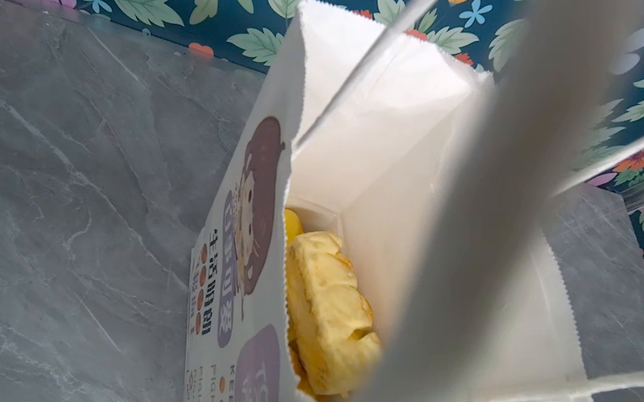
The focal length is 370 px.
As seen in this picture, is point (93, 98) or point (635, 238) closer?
point (93, 98)

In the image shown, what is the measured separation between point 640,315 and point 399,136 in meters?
0.663

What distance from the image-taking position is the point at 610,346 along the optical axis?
0.563 metres

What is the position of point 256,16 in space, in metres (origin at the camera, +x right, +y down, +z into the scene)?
(-0.081, -0.208, 0.474)

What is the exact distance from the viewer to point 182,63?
47.0cm

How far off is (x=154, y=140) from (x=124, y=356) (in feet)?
0.706

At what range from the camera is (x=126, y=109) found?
0.410 metres

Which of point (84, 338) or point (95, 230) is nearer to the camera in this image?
point (84, 338)

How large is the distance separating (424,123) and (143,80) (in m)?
0.354

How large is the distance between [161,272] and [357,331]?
0.210m

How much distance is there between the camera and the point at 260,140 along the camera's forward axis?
0.160 meters

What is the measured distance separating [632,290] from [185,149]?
0.747 metres

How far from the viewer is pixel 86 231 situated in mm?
336

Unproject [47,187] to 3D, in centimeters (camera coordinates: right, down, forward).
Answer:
(-26.0, -1.2, 34.0)

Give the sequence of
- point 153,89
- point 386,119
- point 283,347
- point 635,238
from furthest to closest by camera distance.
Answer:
point 635,238
point 153,89
point 386,119
point 283,347

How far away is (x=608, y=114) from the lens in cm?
61.5

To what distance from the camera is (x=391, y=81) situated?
0.645 ft

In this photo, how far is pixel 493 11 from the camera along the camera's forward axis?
47.8 cm

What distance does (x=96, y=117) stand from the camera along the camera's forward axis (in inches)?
15.45

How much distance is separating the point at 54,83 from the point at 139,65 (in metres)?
0.090

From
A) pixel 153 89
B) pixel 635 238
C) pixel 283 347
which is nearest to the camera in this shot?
pixel 283 347

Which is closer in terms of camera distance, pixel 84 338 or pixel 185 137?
pixel 84 338

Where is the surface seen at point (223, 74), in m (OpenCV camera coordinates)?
(-0.128, -0.149, 0.488)
